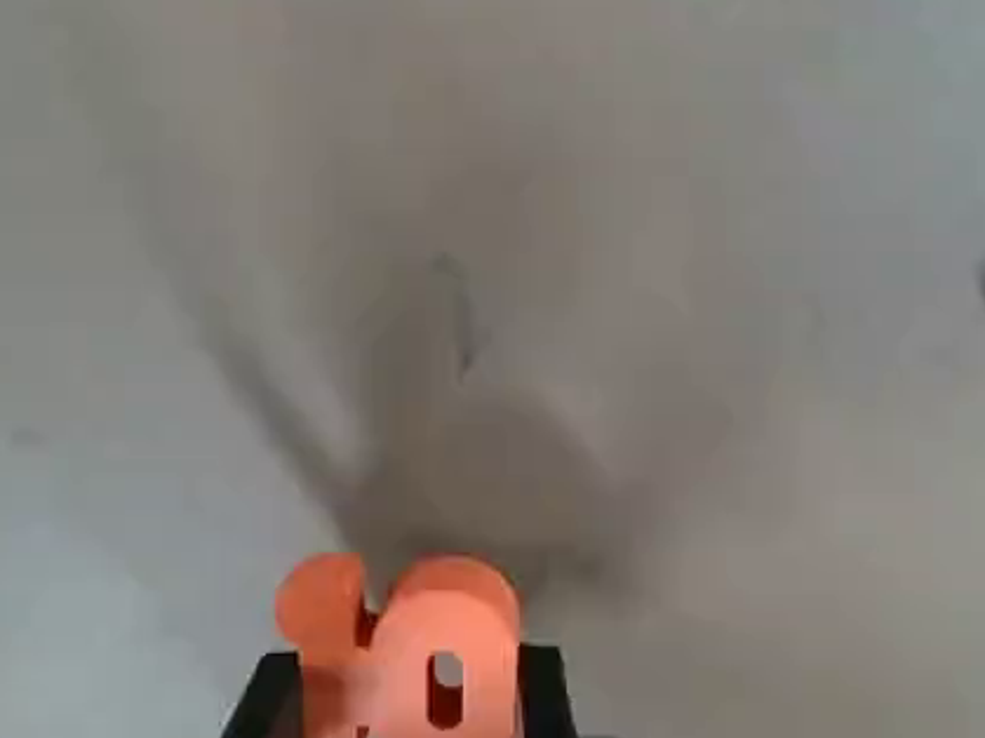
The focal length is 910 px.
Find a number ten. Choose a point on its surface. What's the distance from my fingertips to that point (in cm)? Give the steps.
Where the fingertips would meet: at (416, 687), depth ≈ 15.6 cm
Number ten: at (365, 663), depth ≈ 14.4 cm
Ahead = object depth - fingertip depth = 14.4 - 15.6 = -1.2 cm
Right of the fingertips ≈ -0.8 cm
Down from the fingertips ≈ -0.8 cm
Total distance = √(ahead² + right² + down²) = √((-1.2)² + (-0.8)² + (-0.8)²) = 1.6 cm
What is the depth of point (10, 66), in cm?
15.4
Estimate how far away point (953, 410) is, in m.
0.161
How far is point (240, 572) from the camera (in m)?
0.179
